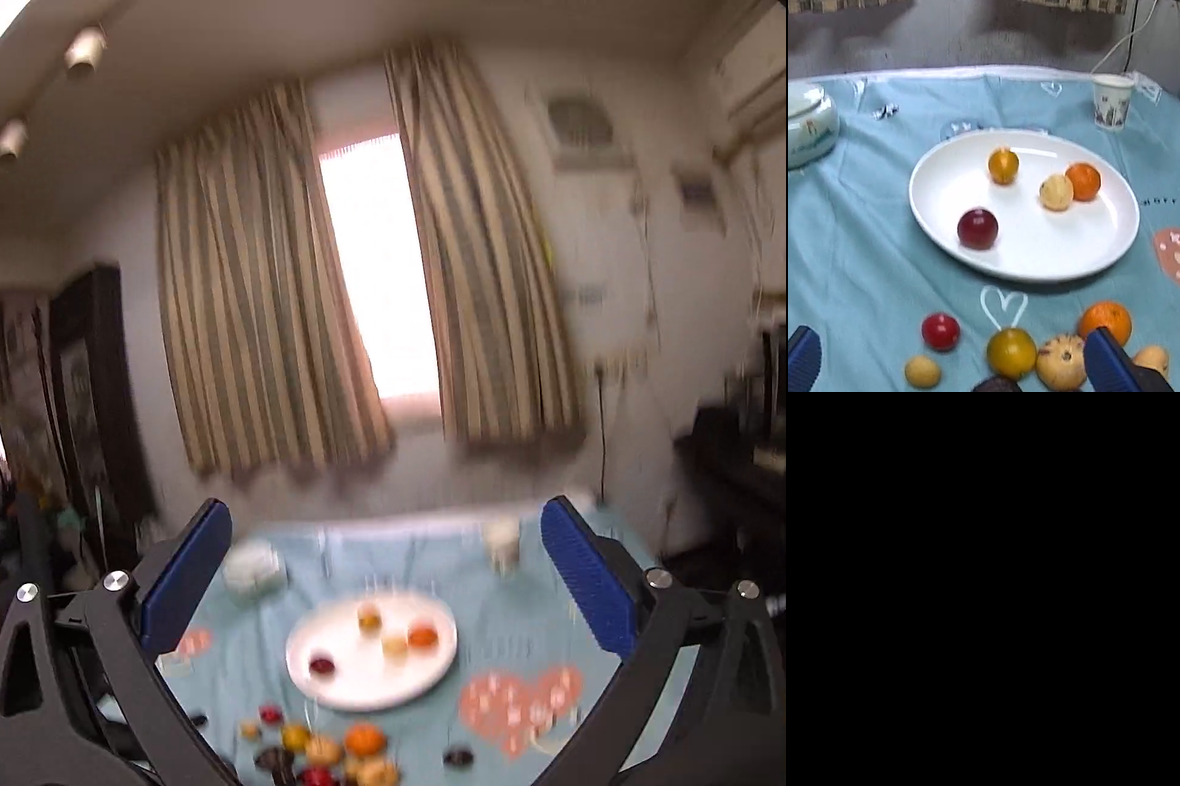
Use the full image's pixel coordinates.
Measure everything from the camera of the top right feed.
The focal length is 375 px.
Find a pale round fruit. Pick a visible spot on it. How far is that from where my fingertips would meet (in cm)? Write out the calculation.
Where the fingertips would meet: pixel (950, 324), depth ≈ 13.1 cm
Pale round fruit: pixel (1056, 192), depth ≈ 39.1 cm
Forward = object depth - fingertip depth = 39.1 - 13.1 = 26.0 cm
Right of the fingertips ≈ 11.3 cm
Down from the fingertips ≈ -7.2 cm
Total distance = √(forward² + right² + down²) = √(26.0² + 11.3² + (-7.2)²) = 29.2 cm
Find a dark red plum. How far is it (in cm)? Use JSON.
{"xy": [977, 229], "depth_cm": 34.5}
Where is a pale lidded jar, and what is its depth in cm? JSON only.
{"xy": [792, 125], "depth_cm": 42.5}
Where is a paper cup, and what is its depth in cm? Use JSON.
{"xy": [1112, 102], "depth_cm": 52.5}
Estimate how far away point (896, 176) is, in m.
0.45
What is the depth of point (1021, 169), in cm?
46.3
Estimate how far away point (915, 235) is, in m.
0.38
